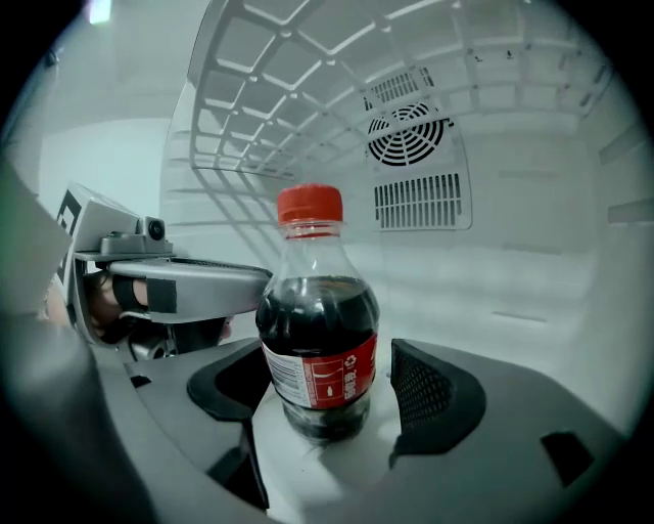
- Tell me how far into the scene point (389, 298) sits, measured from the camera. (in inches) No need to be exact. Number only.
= 7
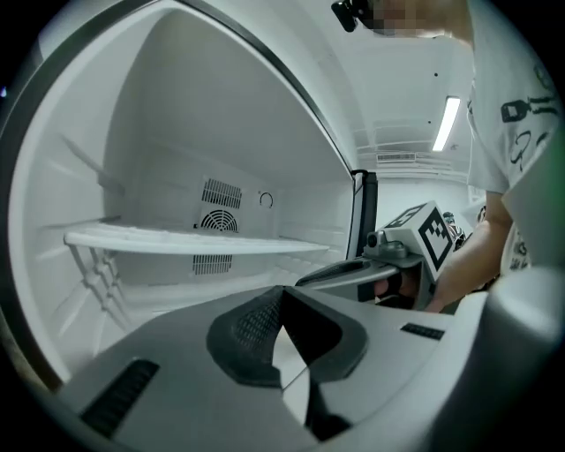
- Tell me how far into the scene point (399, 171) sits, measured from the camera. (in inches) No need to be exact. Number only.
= 87
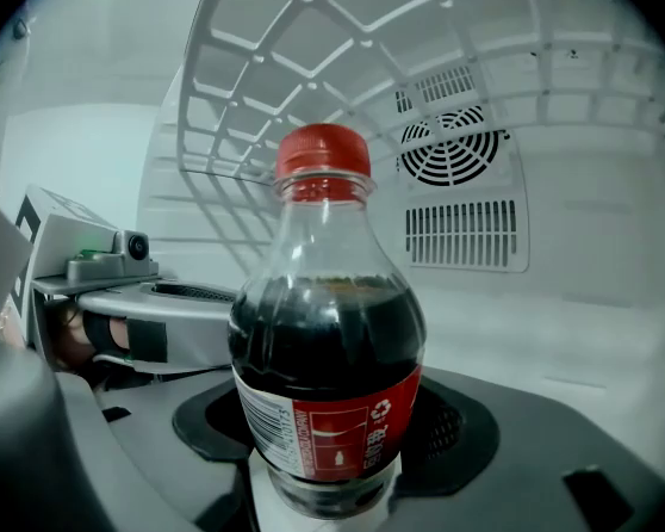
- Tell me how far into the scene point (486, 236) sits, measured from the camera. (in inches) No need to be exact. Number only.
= 4
